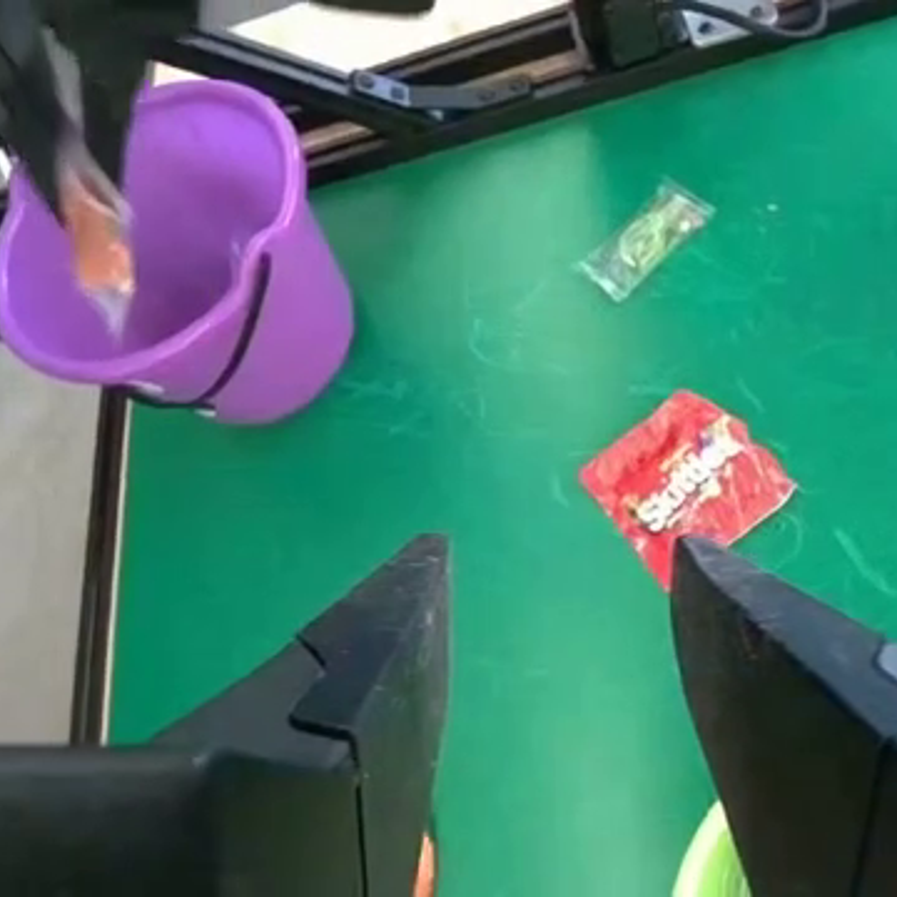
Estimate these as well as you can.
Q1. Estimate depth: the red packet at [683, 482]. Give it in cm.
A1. 39.0 centimetres

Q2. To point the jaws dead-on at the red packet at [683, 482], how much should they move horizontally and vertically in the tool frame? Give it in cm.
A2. 7.5 centimetres to the right and 9.8 centimetres down

